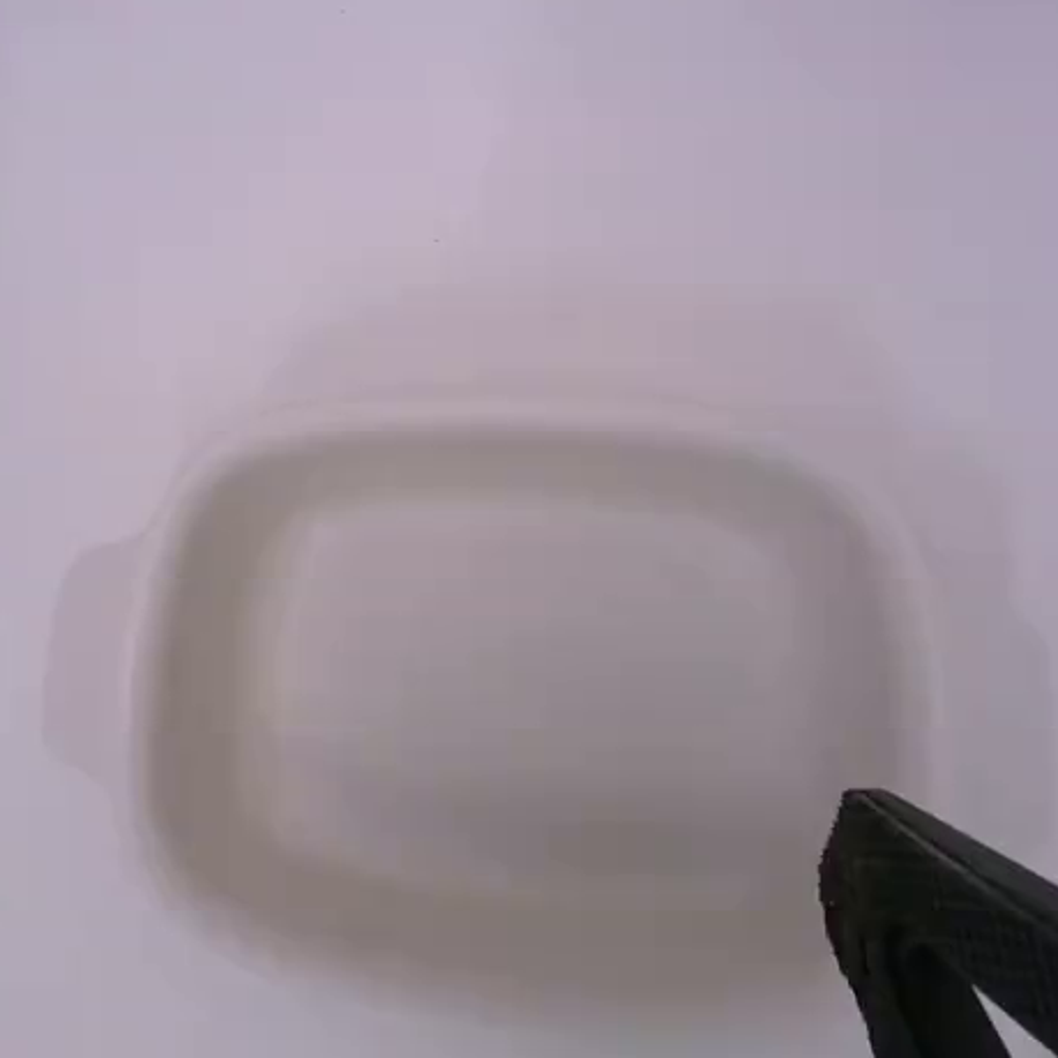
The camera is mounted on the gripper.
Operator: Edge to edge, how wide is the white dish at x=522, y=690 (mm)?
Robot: The breadth of the white dish at x=522, y=690 is about 187 mm.
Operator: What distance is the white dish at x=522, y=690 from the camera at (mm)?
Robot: Measured from the camera, the white dish at x=522, y=690 is 253 mm away.
